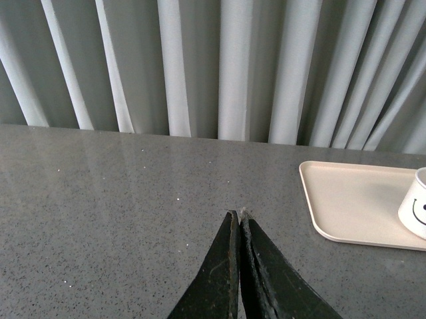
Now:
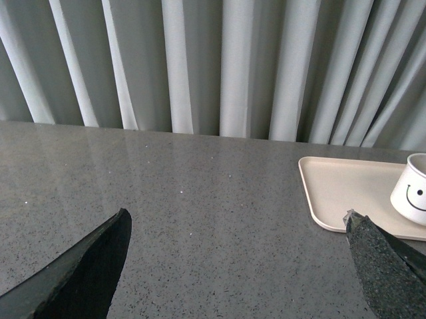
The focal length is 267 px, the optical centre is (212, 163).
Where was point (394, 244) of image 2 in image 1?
on the gripper
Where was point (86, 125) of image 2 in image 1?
[80, 127]
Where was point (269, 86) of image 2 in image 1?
[268, 88]
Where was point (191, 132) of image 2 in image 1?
[188, 135]
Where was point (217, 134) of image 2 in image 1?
[215, 137]
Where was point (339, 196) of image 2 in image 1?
[341, 203]
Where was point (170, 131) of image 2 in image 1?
[166, 134]
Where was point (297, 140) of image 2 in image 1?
[298, 143]
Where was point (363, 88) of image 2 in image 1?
[365, 90]
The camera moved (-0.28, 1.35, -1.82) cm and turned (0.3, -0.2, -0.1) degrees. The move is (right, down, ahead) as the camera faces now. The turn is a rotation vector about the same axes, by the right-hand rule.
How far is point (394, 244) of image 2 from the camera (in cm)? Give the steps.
Same point in image 1: it moves with the camera, so can't triangulate
Depth ≈ 7.8 cm
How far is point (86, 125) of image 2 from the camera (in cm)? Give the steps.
Same point in image 1: (80, 127)
Lens distortion: small
Corrected for the turn = (80, 127) rotated by (-0.3, 0.2, 0.1) degrees = (81, 128)
Shift in x = 81 − 86 = -5 px, too small to triangulate
Depth ≈ 74.3 cm
